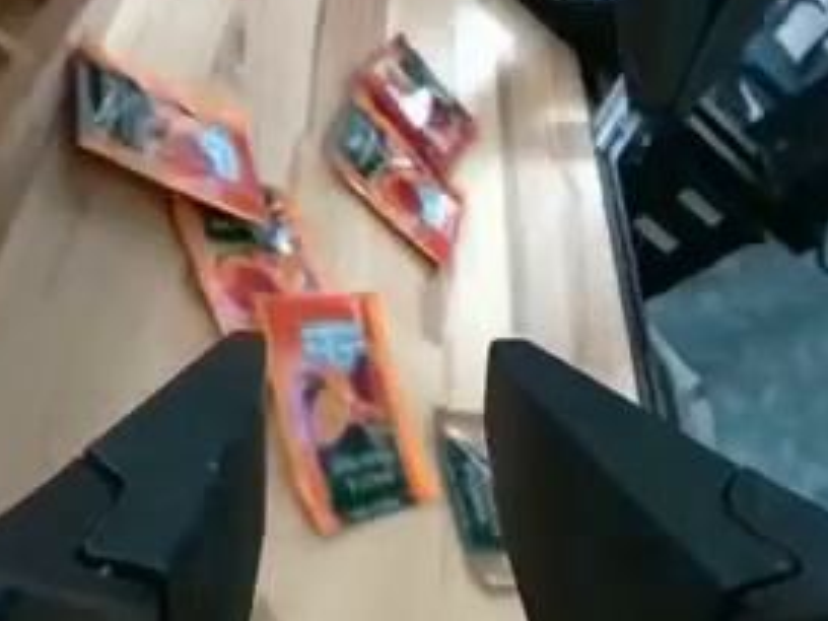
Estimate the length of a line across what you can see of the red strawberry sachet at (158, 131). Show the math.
Physical span ≈ 7.3 cm
Endpoints: (73, 90), (256, 179)
Apparent span = √((256 - 73)² + (179 - 90)²) = 203 px
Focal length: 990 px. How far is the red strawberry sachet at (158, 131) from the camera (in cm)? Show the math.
Depth = focal length · physical span / apparent span = 990 · 7.3 / 203 = 35.6 cm
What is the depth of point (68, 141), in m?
0.32
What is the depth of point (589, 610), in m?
0.08
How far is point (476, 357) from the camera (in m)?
0.42
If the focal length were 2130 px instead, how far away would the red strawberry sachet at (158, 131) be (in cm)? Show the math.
Depth = focal length · physical span / apparent span = 2130 · 7.3 / 203 = 76.6 cm
